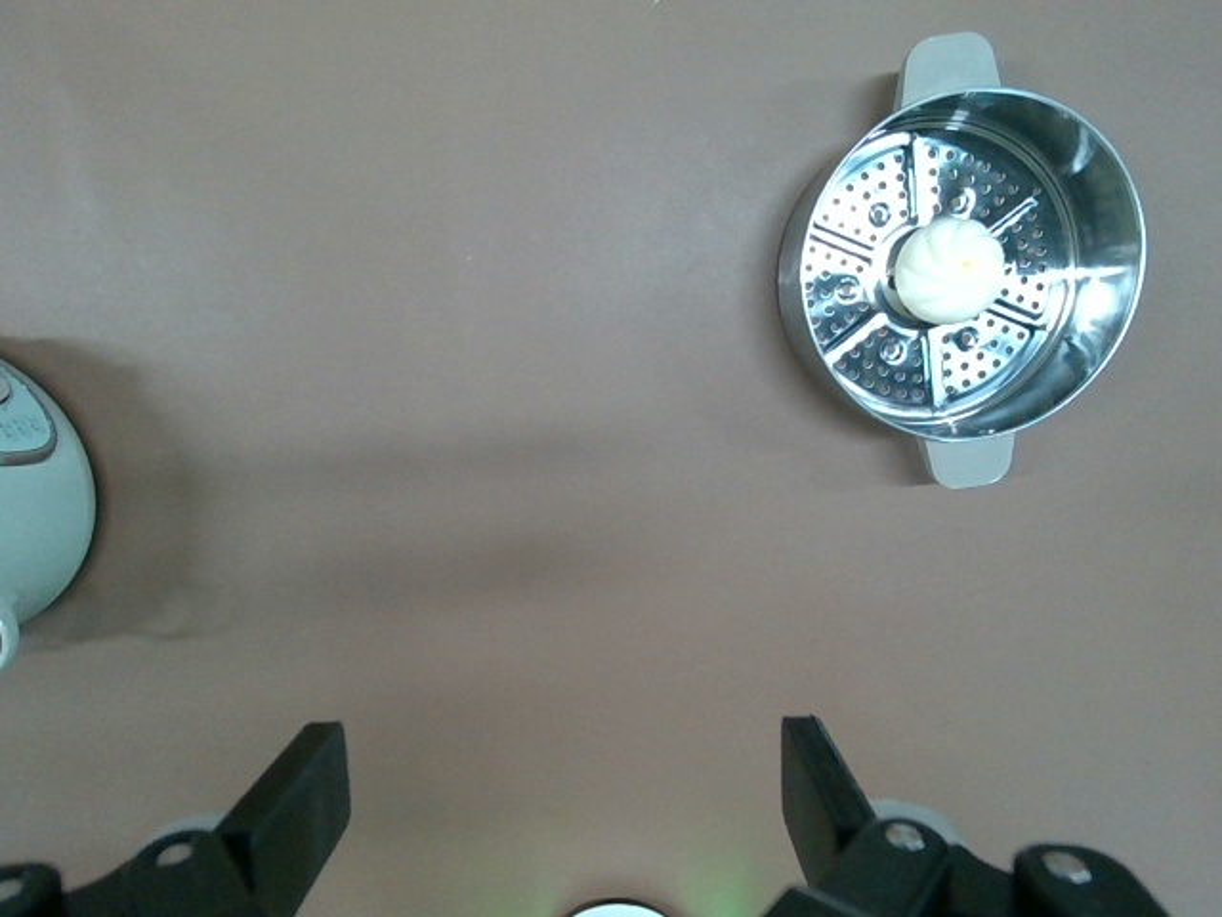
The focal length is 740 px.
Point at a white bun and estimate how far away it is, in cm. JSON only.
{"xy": [948, 268], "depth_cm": 53.8}
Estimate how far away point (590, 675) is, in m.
0.651
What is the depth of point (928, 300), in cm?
55.2
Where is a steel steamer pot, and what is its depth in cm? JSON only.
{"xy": [1096, 193], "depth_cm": 52.7}
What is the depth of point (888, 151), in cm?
56.8
